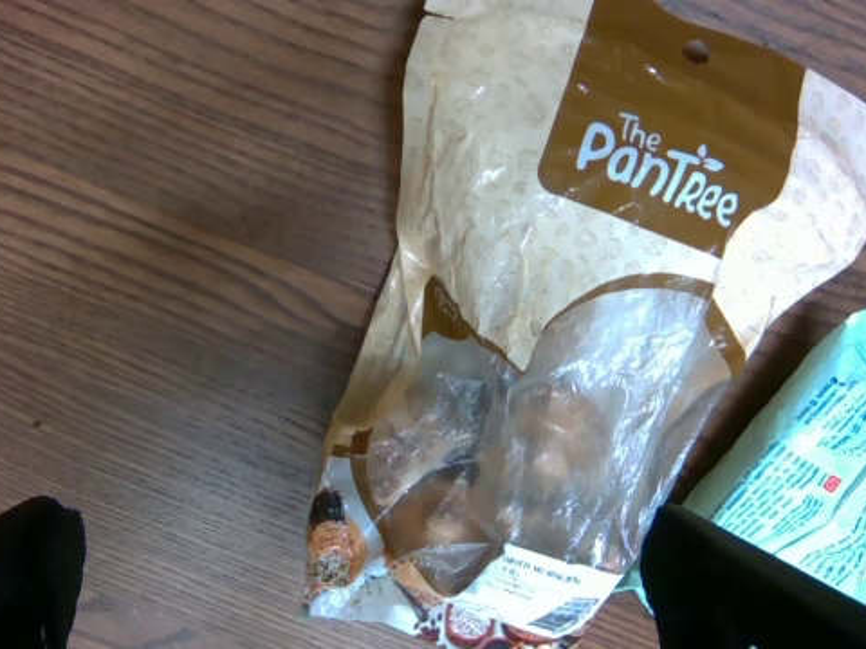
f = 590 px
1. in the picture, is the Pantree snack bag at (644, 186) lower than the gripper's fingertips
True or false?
False
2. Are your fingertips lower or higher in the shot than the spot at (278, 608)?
Higher
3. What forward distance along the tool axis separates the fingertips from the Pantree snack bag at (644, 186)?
8.8 cm
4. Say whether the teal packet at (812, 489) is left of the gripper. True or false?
False
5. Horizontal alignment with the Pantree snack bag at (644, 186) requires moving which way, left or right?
Right
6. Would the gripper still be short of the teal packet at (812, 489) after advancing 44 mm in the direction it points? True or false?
True
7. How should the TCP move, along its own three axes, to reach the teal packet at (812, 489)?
Right: 14.9 cm, down: 5.7 cm, forward: 7.4 cm
